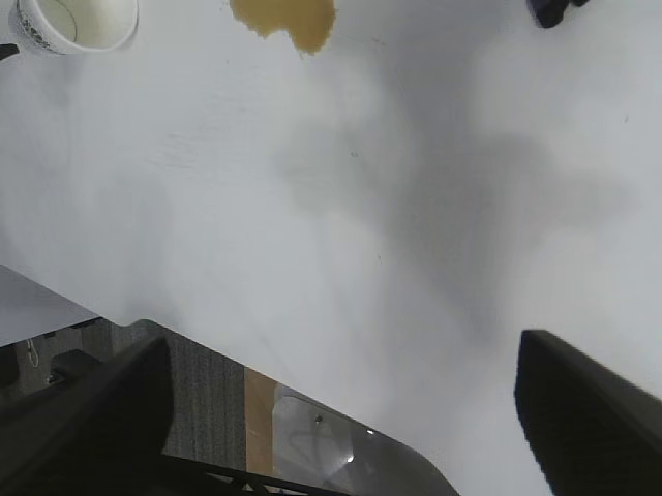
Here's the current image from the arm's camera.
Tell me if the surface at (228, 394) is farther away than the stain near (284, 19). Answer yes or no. yes
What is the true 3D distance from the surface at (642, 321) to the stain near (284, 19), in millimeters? approximately 283 millimeters
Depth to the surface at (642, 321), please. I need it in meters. approximately 0.260 meters
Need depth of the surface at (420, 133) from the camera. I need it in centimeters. approximately 31.6 centimeters
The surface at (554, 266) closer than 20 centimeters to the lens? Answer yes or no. no
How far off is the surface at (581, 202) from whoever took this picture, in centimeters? approximately 26.9 centimeters
